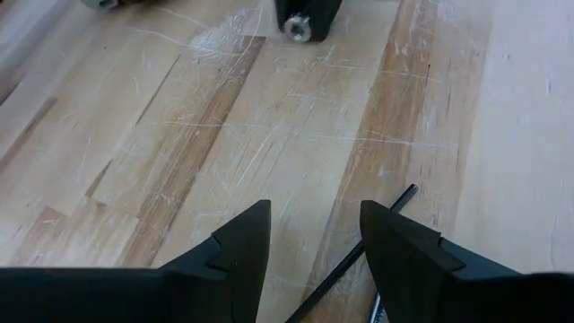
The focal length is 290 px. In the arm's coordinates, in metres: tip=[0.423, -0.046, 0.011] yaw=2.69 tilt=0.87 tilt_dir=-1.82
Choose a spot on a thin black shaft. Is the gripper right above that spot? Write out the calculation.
Thin black shaft: pixel (350, 260)
Going straight down, the gripper lands at: (321, 223)
Gap right in the image ≈ 0.011 m
Gap up in the image ≈ -0.015 m
Image right, in the arm's axes = (cos(yaw), sin(yaw)) = (cos(2.69), sin(2.69)) = (-0.900, 0.436)
Image up, in the arm's axes = (-sin(yaw), cos(yaw)) = (-0.436, -0.900)
Move = gap right × image right + gap up × image up = 0.011 × (-0.900, 0.436) + (-0.015) × (-0.436, -0.900) = (-0.003, 0.018) m
Goal = tip + move = (0.423, -0.046) + (-0.003, 0.018) = (0.420, -0.028) m
Distance to move = √((-0.003)² + 0.018²) = 0.018 m
Lined up (within 0.02 m)? 0.018 < 0.02, so yes
